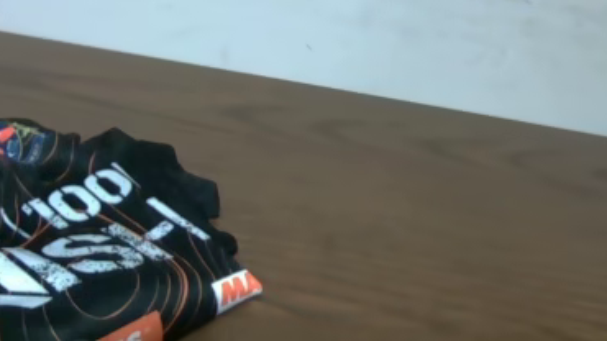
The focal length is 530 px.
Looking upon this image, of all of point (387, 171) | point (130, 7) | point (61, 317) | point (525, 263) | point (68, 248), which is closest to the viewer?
point (61, 317)

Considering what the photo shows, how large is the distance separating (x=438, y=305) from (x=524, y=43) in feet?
1.183

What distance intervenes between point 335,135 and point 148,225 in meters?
0.232

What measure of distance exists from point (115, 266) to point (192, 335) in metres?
0.057

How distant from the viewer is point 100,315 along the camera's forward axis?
256 millimetres

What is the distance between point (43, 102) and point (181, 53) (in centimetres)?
16.0

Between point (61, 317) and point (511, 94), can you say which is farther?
point (511, 94)

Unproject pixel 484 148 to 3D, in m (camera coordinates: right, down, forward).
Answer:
(0.192, -0.024, 0.548)

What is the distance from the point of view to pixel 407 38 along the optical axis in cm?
57.7

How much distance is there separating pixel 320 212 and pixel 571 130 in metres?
0.390

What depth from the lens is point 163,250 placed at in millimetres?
317

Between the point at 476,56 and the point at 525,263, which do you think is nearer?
the point at 525,263

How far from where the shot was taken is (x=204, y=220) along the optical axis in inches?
14.18

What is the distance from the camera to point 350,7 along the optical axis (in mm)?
563

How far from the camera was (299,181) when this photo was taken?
0.443 metres

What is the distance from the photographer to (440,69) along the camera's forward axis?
23.33 inches

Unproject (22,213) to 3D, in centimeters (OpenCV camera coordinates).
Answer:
(-16.1, 2.5, 32.6)

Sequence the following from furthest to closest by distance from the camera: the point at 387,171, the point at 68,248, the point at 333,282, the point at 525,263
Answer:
the point at 387,171, the point at 525,263, the point at 333,282, the point at 68,248

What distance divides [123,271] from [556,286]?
0.298m

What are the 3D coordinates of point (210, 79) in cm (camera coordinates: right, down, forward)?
(-9.6, -9.6, 58.0)

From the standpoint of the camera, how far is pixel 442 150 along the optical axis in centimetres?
52.9

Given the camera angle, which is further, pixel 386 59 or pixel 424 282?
pixel 386 59

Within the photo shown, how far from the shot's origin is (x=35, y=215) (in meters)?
0.328
